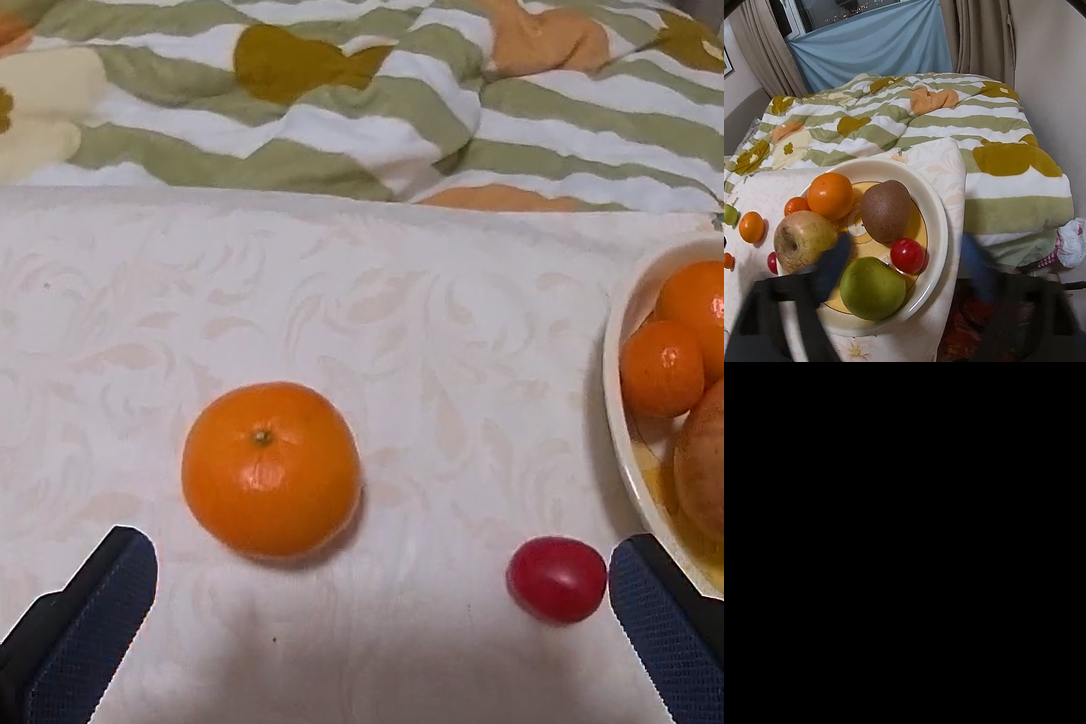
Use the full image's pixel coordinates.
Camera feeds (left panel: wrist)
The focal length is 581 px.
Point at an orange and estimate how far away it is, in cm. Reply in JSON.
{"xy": [272, 481], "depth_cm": 16.4}
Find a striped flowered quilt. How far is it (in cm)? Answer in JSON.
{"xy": [296, 44], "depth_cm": 56.7}
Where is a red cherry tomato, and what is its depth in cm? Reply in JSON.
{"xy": [557, 580], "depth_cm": 17.9}
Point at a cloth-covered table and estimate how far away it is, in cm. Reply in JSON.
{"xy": [201, 308], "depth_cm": 23.6}
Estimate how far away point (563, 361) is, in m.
0.245
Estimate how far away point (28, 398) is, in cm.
20.7
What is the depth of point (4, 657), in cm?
6.3
